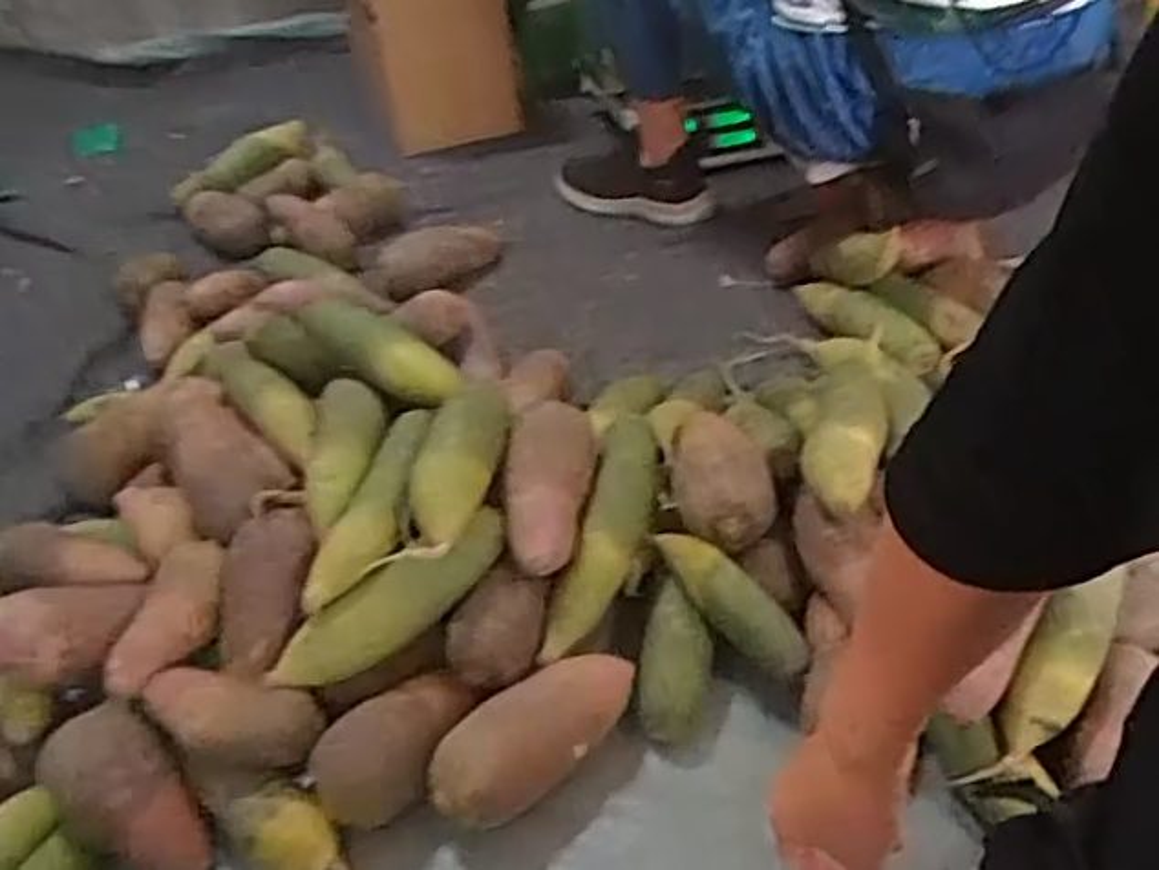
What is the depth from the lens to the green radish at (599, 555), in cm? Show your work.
Edge pixels: (638, 415), (561, 658)
Physical size across the line of sight: about 21.1 cm
Size in the image = sqrt((638 - 561)^2 + (658 - 415)^2) = 255 px
Focal length: about 1020 px
Distance from the camera = focal length * physical size / size in the image = 1020 * 21.1 / 255 = 84.4 cm
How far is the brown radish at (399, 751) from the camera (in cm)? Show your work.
Edge pixels: (440, 672), (349, 828)
Physical size across the line of sight: about 13.2 cm
Size in the image = sqrt((440 - 349)^2 + (828 - 672)^2) = 181 px
Distance from the camera = focal length * physical size / size in the image = 1020 * 13.2 / 181 = 74.4 cm
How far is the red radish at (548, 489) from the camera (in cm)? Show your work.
Edge pixels: (565, 402), (529, 575)
Physical size across the line of sight: about 14.4 cm
Size in the image = sqrt((565 - 529)^2 + (575 - 402)^2) = 177 px
Distance from the camera = focal length * physical size / size in the image = 1020 * 14.4 / 177 = 83.0 cm
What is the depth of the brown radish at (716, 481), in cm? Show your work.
Edge pixels: (722, 415), (722, 549)
Physical size across the line of sight: about 11.4 cm
Size in the image = 549 - 415 = 134 px
Distance from the camera = focal length * physical size / size in the image = 1020 * 11.4 / 134 = 86.8 cm
